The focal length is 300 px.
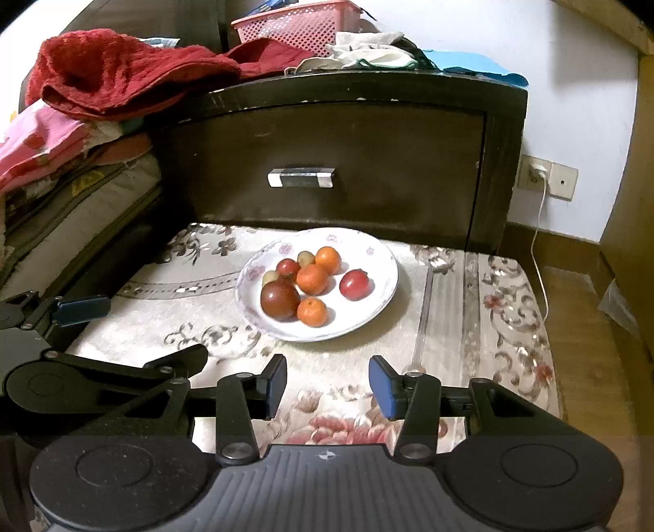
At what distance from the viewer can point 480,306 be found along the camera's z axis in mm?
310

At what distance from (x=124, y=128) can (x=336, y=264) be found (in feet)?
1.333

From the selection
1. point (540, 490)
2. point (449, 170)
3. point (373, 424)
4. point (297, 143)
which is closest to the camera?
point (540, 490)

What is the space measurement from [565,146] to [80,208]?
0.999m

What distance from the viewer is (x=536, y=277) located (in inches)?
27.88

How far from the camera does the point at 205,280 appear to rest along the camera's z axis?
0.400 meters

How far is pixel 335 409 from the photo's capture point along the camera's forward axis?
0.249 meters

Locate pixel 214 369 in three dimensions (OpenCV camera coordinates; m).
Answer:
(-0.120, 0.084, 0.293)

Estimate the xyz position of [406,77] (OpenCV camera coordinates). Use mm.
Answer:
(84, -228, 261)

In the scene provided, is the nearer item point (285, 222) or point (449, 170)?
point (449, 170)

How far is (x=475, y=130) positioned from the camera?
27.9 centimetres

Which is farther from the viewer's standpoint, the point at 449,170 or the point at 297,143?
the point at 297,143

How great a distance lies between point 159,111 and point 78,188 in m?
0.176

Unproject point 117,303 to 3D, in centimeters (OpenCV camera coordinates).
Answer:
(-32.0, 2.2, 37.6)

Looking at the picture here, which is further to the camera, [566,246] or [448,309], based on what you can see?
[566,246]

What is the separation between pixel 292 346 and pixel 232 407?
23.5cm

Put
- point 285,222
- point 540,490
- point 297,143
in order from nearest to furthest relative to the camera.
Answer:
point 540,490
point 297,143
point 285,222

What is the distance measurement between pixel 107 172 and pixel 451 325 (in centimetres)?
53.5

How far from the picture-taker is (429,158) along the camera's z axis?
1.056 feet

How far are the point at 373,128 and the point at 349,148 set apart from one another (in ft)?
0.136

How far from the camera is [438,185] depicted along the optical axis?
13.50 inches

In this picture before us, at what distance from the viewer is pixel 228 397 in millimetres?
79

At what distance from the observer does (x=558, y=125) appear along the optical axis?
1.610ft
